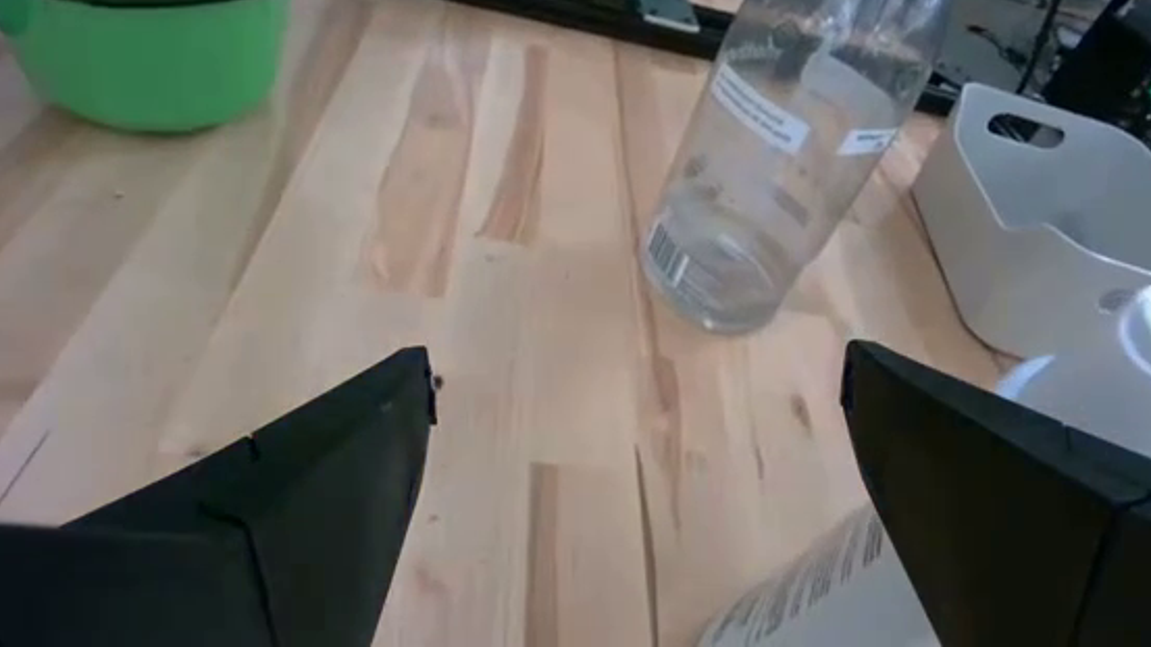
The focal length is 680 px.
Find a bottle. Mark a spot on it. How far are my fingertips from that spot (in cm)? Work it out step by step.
Where the fingertips would meet: pixel (655, 383), depth ≈ 10.9 cm
Bottle: pixel (833, 40), depth ≈ 24.8 cm
Forward = object depth − fingertip depth = 24.8 − 10.9 = 13.9 cm
Right of the fingertips ≈ 7.9 cm
Down from the fingertips ≈ -10.2 cm
Straight-line distance = √(forward² + right² + down²) = √(13.9² + 7.9² + (-10.2)²) = 19.0 cm
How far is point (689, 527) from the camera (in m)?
0.263
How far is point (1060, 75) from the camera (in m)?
3.176
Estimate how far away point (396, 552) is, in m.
0.091
